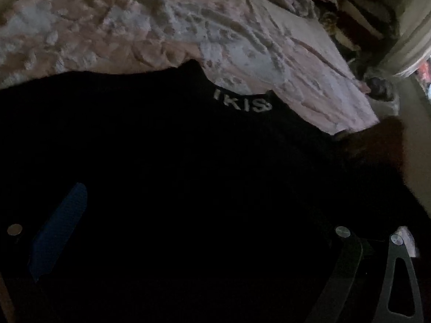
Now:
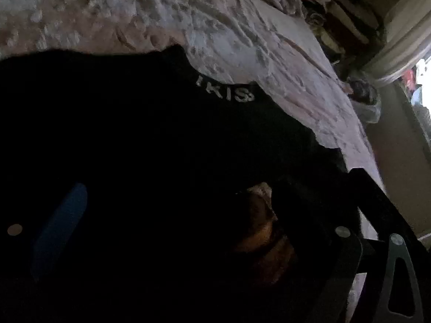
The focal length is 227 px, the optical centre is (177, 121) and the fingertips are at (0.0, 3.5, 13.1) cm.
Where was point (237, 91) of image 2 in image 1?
[254, 101]
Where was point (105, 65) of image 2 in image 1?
[124, 85]
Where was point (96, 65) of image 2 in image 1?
[114, 86]
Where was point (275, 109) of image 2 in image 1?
[293, 117]
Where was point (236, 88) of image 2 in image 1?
[253, 99]
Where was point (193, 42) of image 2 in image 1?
[208, 55]
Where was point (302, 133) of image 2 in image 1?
[321, 139]
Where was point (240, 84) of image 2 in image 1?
[257, 95]
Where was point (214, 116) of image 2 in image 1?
[232, 128]
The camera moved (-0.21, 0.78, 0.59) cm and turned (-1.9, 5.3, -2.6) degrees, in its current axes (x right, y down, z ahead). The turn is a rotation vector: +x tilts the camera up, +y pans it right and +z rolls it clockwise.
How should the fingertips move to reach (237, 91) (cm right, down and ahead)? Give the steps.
Same point in image 1: (254, 101)
Lens distortion: small
With the camera's turn undone = (254, 101) rotated by (1.9, -5.3, 2.6) degrees = (232, 97)
Parallax in y = 97 - 91 = 6 px, too small to triangulate
Estimated depth: about 27.6 cm
Right of the camera: about 7.5 cm
Down from the camera: about -3.8 cm
From the fingertips = (right, down, depth) - fingertips = (7.5, -3.8, 27.6) - (0.0, 3.5, 13.1) = (7.5, -7.3, 14.5) cm
Between the fingers? no
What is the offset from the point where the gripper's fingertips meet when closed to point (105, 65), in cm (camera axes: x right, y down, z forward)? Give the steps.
Same point in image 1: (124, 85)
Lens distortion: small
With the camera's turn undone = (124, 85) rotated by (1.9, -5.3, 2.6) degrees = (103, 73)
Parallax in y = 73 - 65 = 8 px, too small to triangulate
Estimated depth: about 20.7 cm
Right of the camera: about -6.9 cm
Down from the camera: about -5.4 cm
From the fingertips = (right, down, depth) - fingertips = (-6.9, -5.4, 20.7) - (0.0, 3.5, 13.1) = (-6.9, -8.9, 7.6) cm
Between the fingers? no
